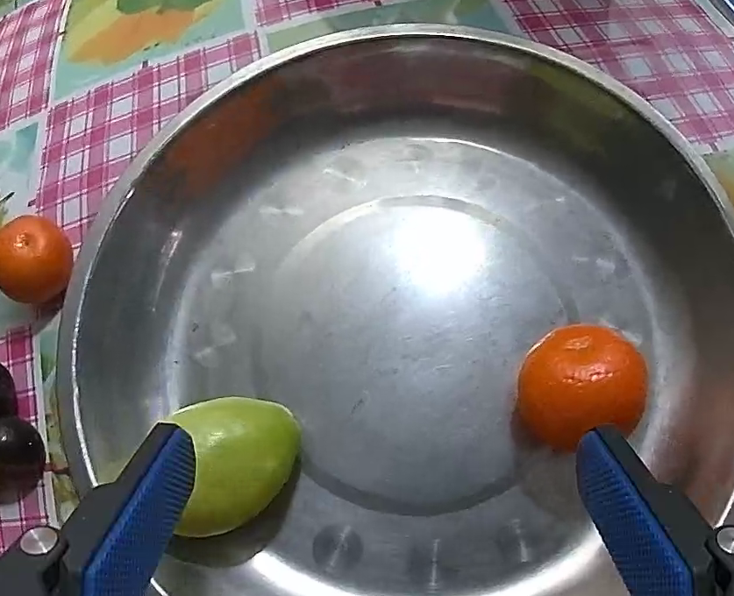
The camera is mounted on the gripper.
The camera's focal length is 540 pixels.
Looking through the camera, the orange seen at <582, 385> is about 14 cm away.
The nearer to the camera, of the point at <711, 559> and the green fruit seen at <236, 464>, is the point at <711, 559>.
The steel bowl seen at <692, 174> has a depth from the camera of 16 cm.
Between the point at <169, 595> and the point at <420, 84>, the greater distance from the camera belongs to the point at <420, 84>.
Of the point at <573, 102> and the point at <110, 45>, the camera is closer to the point at <573, 102>.
